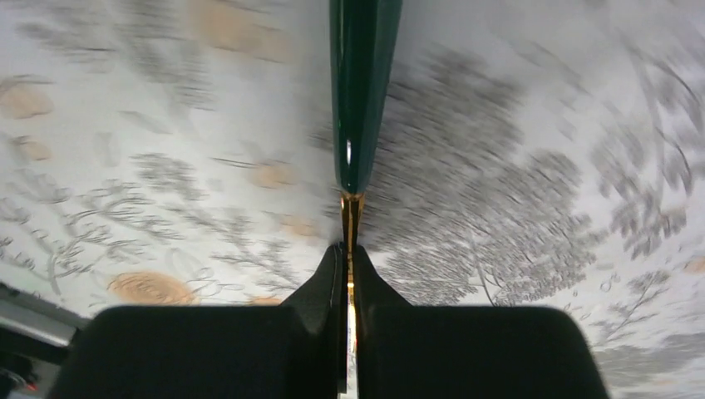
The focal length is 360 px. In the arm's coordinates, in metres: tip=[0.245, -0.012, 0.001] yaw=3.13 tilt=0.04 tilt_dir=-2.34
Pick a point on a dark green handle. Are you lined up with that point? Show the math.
Dark green handle: at (363, 18)
Going straight down, the gripper lands at: (349, 248)
Gap right in the picture ≈ 0.004 m
Gap up in the picture ≈ 0.095 m
Picture right, in the arm's axes = (cos(yaw), sin(yaw)) = (cos(3.13), sin(3.13)) = (-1.000, 0.012)
Picture up, in the arm's axes = (-sin(yaw), cos(yaw)) = (-0.012, -1.000)
Move = gap right × picture right + gap up × picture up = 0.004 × (-1.000, 0.012) + 0.095 × (-0.012, -1.000) = (-0.005, -0.095) m
New position = tip + move = (0.245, -0.012) + (-0.005, -0.095) = (0.240, -0.107) m
Length of the move = √((-0.005)² + (-0.095)²) = 0.095 m
Lined up (within 0.02 m)? 0.095 ≥ 0.02, so no
